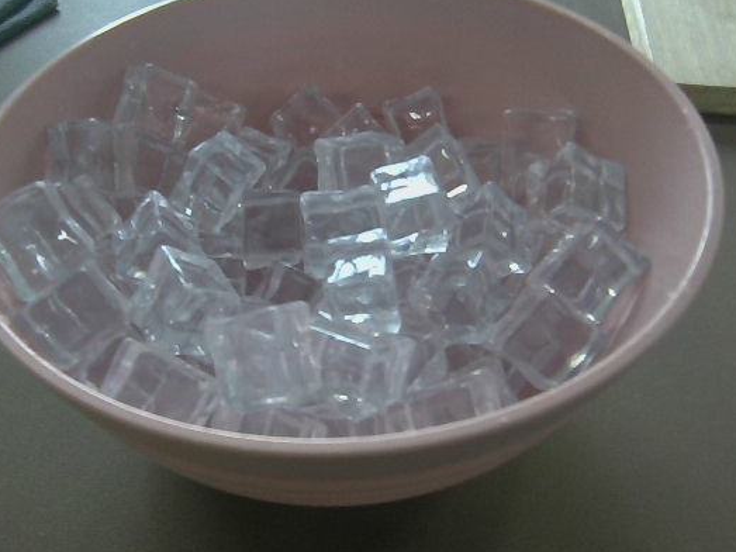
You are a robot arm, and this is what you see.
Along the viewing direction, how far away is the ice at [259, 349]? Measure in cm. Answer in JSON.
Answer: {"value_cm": 16.4}
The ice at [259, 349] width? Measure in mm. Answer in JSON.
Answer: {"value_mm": 24}
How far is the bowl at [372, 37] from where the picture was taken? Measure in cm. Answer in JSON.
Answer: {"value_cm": 25.8}
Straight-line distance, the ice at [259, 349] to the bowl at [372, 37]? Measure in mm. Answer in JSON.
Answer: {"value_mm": 155}
